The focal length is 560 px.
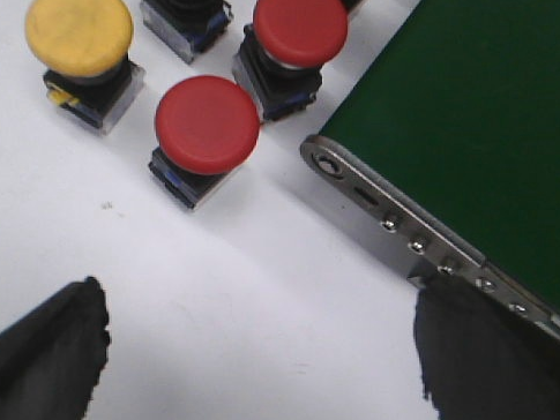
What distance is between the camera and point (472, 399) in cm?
9.8

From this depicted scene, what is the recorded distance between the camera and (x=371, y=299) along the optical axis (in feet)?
0.933

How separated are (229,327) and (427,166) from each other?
4.60 inches

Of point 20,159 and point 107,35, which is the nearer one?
point 107,35

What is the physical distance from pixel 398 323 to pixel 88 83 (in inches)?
7.22

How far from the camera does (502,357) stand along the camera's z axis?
3.49 inches

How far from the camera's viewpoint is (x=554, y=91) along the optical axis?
248 millimetres

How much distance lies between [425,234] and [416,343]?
0.336ft

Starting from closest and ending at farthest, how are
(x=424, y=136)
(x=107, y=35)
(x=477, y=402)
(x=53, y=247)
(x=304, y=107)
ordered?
(x=477, y=402)
(x=107, y=35)
(x=424, y=136)
(x=53, y=247)
(x=304, y=107)

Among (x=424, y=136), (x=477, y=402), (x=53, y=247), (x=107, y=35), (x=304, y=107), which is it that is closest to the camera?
(x=477, y=402)

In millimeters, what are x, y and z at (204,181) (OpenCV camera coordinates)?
(-32, -12, 236)

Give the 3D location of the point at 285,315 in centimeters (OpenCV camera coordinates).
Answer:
(0.3, 5.0, 27.4)

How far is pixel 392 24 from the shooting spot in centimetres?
30.6

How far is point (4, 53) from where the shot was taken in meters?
0.268

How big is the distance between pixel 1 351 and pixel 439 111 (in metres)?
0.193

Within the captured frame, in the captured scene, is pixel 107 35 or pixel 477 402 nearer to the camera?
pixel 477 402

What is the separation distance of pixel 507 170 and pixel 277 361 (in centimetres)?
13.3

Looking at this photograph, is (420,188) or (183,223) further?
(183,223)

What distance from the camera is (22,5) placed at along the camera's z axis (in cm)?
27.4

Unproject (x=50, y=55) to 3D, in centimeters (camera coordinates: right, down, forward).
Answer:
(-8.3, -5.6, 20.0)

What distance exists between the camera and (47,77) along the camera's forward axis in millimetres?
235

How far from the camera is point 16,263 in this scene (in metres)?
0.252
